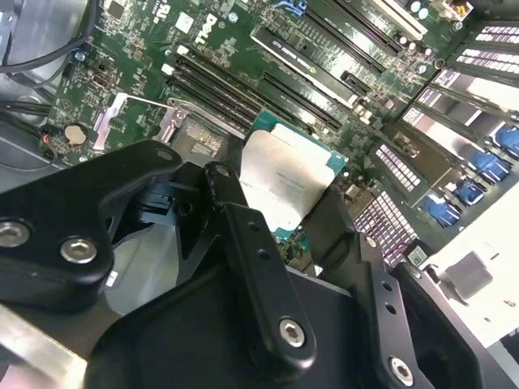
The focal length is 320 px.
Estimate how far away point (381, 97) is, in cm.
30.3
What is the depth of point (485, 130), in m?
0.213
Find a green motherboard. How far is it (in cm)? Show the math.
Location: (203, 61)
Opposite edges: (62, 82), (426, 82)
Size in pixels = 426 - 62 = 364 px
True size: about 33.9 cm
Distance = focal length * true size / size in pixels = 320 * 33.9 / 364 = 29.8 cm
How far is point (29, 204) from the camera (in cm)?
6.5
